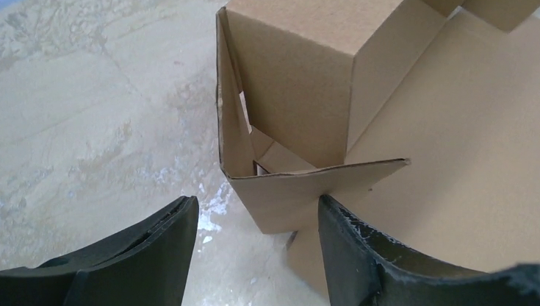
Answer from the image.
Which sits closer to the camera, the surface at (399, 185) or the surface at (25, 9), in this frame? The surface at (399, 185).
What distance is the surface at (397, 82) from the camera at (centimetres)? Around 31.8 centimeters.
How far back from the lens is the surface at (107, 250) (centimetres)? About 8.3 centimeters from the camera.
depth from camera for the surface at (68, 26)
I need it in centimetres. Depth: 35.8 centimeters.
